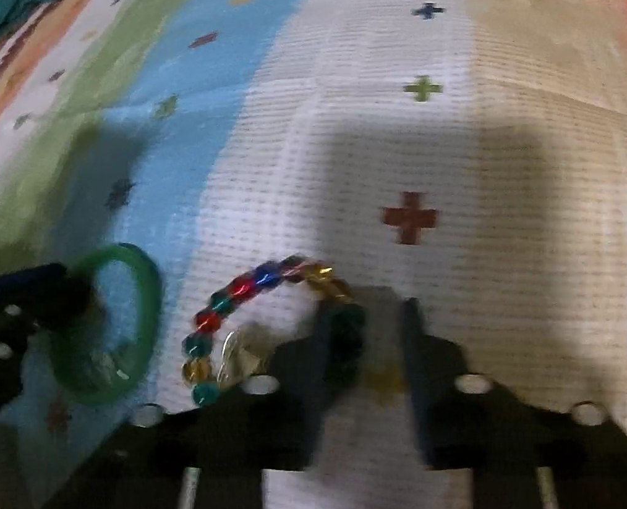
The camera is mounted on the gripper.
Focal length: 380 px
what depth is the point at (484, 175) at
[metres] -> Approximately 0.122 m.
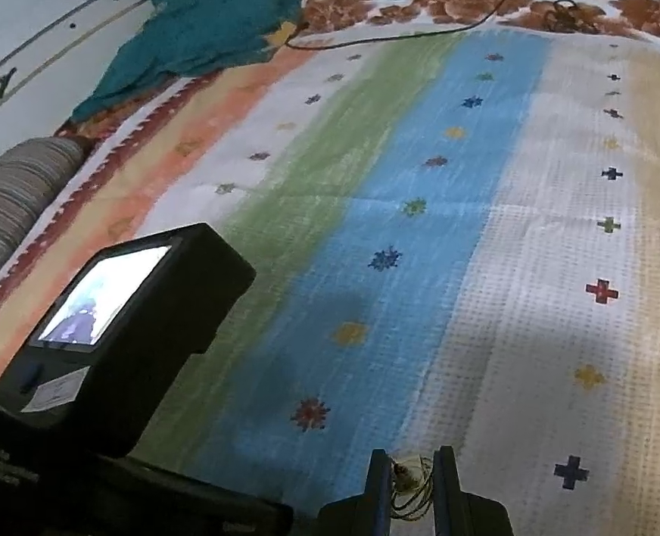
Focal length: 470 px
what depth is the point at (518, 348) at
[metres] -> Approximately 0.233 m.
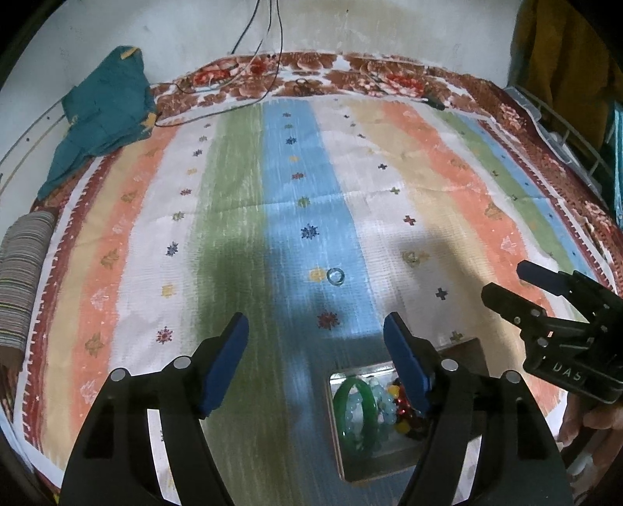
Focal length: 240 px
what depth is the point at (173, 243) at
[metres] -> Approximately 0.284 m.
